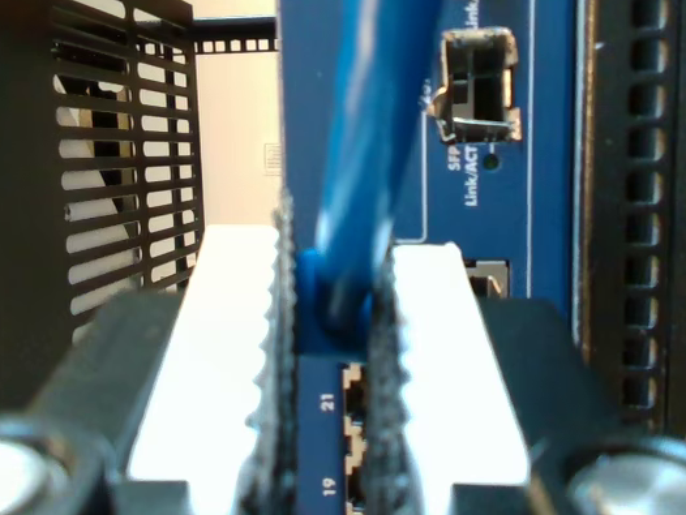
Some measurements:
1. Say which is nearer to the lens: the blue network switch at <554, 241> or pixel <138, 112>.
The blue network switch at <554, 241> is nearer the lens.
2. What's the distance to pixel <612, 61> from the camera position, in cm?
It's 10.8 cm away.
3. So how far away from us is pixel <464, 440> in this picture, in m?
About 0.070 m.
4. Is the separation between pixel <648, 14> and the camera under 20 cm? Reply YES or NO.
YES
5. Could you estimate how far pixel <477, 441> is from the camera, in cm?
I'd estimate 7.0 cm.
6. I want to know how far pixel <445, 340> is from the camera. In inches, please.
It's 3.4 in away.
